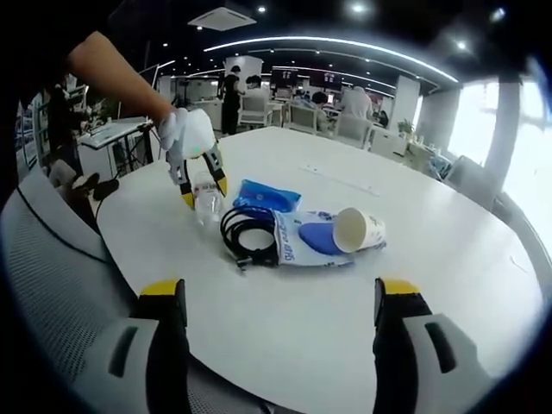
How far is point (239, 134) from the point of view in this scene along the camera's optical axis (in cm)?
92.5

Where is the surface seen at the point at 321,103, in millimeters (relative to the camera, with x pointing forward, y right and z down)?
(2183, 579, -1375)

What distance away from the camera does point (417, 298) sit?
0.066 m

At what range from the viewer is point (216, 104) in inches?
151.03

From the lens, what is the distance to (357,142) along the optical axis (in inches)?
83.62

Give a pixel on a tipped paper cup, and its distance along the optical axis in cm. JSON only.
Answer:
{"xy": [358, 230], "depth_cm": 25.8}

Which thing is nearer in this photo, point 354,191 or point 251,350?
point 251,350

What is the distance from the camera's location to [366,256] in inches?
11.77

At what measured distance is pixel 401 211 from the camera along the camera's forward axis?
0.446 m

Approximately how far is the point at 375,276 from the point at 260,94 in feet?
10.147

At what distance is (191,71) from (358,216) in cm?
677.3

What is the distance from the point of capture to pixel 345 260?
274 mm

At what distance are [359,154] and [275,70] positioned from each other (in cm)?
331.8

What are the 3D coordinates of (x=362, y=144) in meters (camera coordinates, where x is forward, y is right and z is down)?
(2.098, 1.083, -0.762)

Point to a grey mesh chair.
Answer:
(52, 275)

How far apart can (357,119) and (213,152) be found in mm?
2279

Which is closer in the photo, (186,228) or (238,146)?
(186,228)

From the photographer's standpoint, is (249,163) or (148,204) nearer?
(148,204)

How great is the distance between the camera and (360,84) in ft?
13.913
